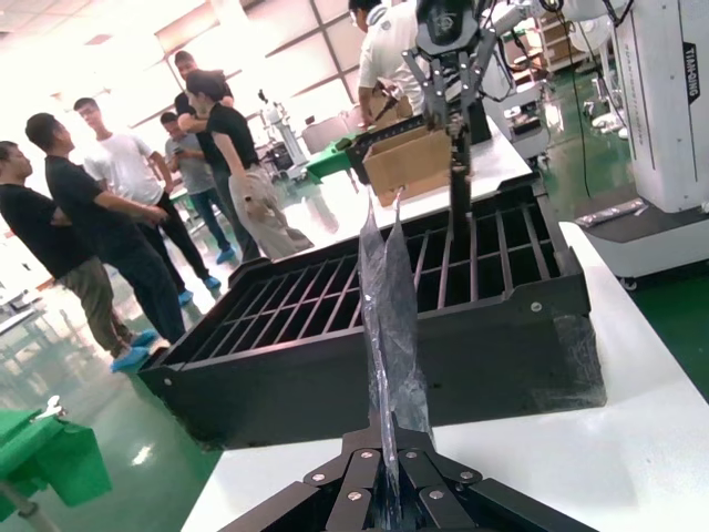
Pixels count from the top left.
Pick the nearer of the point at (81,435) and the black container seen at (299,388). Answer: black container seen at (299,388)
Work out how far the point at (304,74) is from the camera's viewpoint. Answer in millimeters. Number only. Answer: 7103
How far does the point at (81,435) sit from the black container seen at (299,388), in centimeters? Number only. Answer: 81.1
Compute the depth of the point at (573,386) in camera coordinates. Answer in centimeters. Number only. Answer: 44.7
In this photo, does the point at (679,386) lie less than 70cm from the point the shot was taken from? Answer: yes
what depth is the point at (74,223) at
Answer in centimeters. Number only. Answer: 250.4
